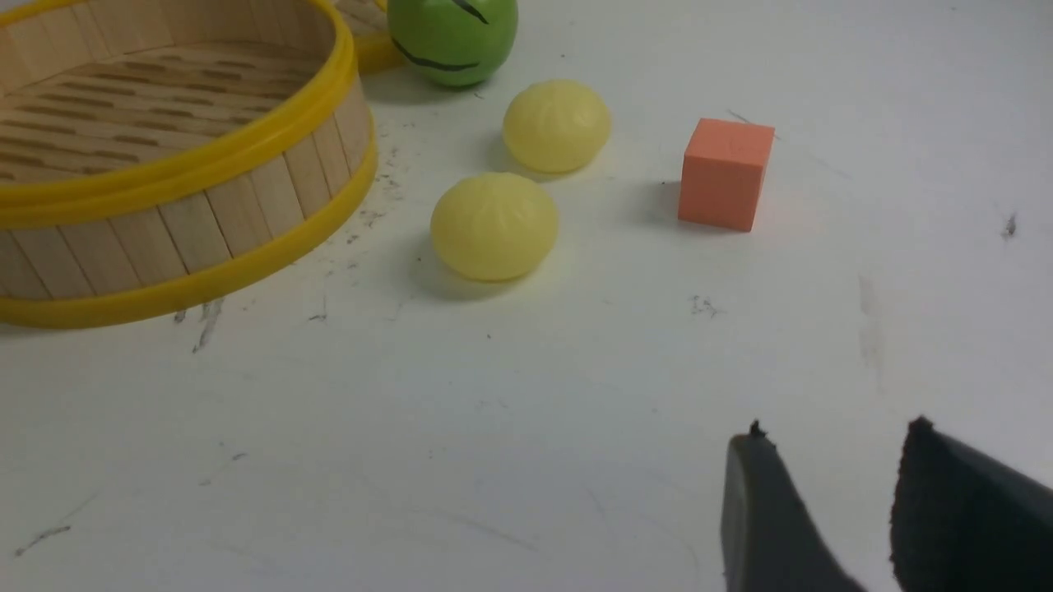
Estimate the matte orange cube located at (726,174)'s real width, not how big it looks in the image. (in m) about 0.035 m
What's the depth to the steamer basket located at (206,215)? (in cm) about 30.0 cm
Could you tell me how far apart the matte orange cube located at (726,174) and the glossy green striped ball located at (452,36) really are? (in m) about 0.179 m
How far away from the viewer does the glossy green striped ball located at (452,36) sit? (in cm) about 41.0 cm
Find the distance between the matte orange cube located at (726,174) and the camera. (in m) about 0.326 m
